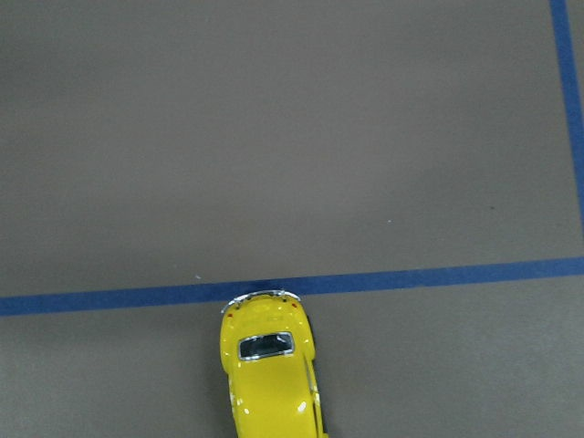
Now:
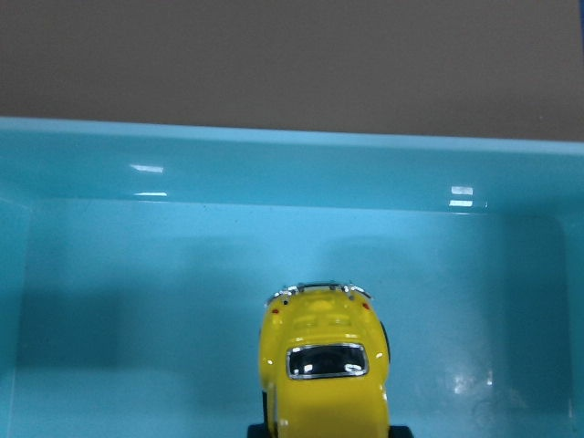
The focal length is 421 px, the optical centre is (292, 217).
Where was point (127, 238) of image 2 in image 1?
out of view
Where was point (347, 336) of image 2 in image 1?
moved
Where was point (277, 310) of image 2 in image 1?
moved
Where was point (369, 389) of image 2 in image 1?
moved
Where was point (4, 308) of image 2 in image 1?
out of view
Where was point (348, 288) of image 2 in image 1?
moved
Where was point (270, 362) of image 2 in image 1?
moved
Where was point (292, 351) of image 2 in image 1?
moved
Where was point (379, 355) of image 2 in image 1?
moved
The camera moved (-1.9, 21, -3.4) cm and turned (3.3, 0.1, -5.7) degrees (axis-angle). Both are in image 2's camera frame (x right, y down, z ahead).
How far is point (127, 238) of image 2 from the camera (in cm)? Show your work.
In image 1: out of view, so can't triangulate
Estimated depth ≈ 23.0 cm
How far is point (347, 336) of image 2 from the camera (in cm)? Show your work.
In image 1: it moved, so can't triangulate
Estimated depth ≈ 13.0 cm
